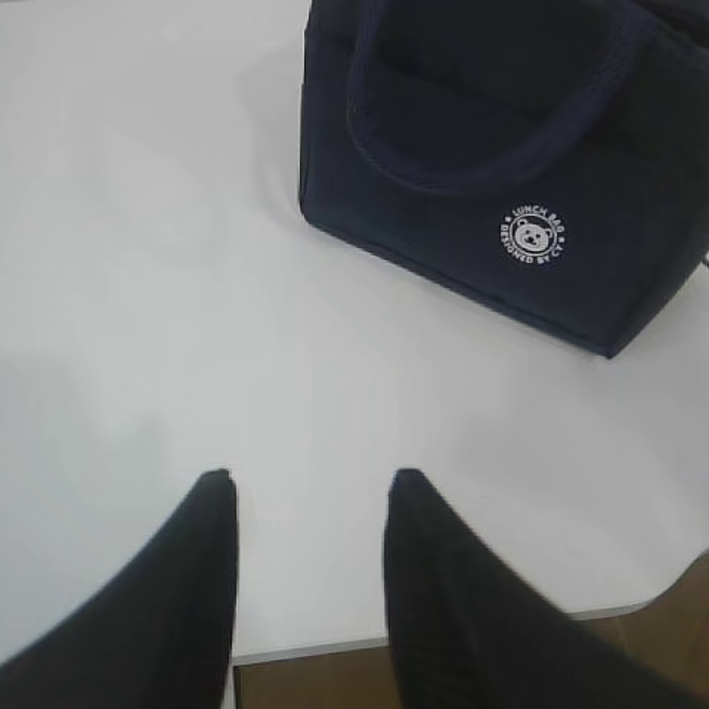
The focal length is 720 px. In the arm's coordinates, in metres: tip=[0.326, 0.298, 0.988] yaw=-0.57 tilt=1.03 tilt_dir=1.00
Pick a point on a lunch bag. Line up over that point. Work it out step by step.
Lunch bag: at (533, 163)
Going straight down, the gripper lands: below the picture
Offset right in the picture ≈ 0.108 m
Offset up in the picture ≈ 0.233 m
Picture right, in the arm's axes = (cos(yaw), sin(yaw)) = (cos(-0.57), sin(-0.57)) = (0.842, -0.540)
Picture up, in the arm's axes = (-sin(yaw), cos(yaw)) = (0.540, 0.842)
Move = offset right × picture right + offset up × picture up = 0.108 × (0.842, -0.540) + 0.233 × (0.540, 0.842) = (0.217, 0.138) m
Goal = tip + move = (0.326, 0.298) + (0.217, 0.138) = (0.543, 0.436) m
Length of the move = √(0.217² + 0.138²) = 0.257 m
Lined up already (within 0.02 m)? 0.257 ≥ 0.02, so no
